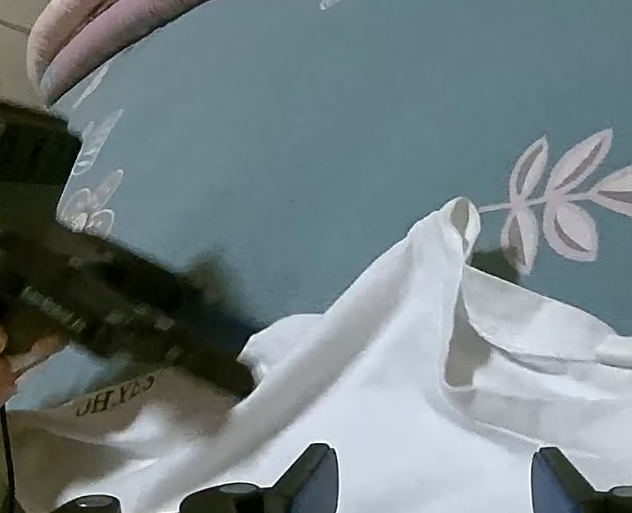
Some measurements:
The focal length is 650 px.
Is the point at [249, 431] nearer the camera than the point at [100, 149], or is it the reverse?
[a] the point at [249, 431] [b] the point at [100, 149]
[a] the point at [249, 431]
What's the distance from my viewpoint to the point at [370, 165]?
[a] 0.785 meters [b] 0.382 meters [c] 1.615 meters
[b] 0.382 meters
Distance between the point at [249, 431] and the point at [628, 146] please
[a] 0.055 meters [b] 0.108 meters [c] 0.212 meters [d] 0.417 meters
[c] 0.212 meters
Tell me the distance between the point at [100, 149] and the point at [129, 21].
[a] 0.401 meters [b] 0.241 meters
[a] 0.401 meters
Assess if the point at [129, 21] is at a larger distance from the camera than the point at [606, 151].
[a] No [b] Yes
[b] Yes
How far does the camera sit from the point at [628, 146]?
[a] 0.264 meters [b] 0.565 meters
[a] 0.264 meters
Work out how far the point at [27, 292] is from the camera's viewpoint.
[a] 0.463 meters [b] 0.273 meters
[b] 0.273 meters
